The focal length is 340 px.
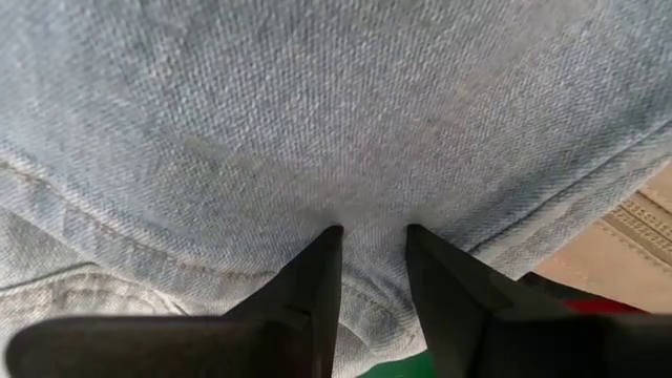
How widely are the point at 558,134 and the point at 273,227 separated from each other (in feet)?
0.277

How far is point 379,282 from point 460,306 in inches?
1.92

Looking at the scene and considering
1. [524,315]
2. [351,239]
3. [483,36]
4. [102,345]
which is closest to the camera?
[102,345]

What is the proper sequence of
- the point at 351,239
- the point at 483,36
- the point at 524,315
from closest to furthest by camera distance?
the point at 524,315
the point at 483,36
the point at 351,239

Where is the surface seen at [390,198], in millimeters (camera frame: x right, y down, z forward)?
(16, 3, 100)

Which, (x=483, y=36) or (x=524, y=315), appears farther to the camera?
(x=483, y=36)

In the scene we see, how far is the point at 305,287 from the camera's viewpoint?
6.6 centimetres

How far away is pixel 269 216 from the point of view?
0.099 m

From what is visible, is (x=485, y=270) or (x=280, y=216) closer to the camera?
(x=485, y=270)

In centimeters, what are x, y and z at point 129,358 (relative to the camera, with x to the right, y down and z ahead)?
(-2.1, 1.8, 3.5)

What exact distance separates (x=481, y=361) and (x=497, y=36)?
0.069 m

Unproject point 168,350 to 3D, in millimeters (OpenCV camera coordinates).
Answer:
(-17, 17, 34)

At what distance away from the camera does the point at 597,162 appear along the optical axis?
0.093 m

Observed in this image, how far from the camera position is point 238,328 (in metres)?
0.034

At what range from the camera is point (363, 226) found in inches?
4.12

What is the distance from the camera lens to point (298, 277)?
2.73 inches

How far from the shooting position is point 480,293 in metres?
0.064

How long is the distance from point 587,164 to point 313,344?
89 mm

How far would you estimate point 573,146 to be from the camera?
9.4 centimetres

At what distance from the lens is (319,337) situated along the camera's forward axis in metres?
0.068

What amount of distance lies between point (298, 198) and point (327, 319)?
0.034m
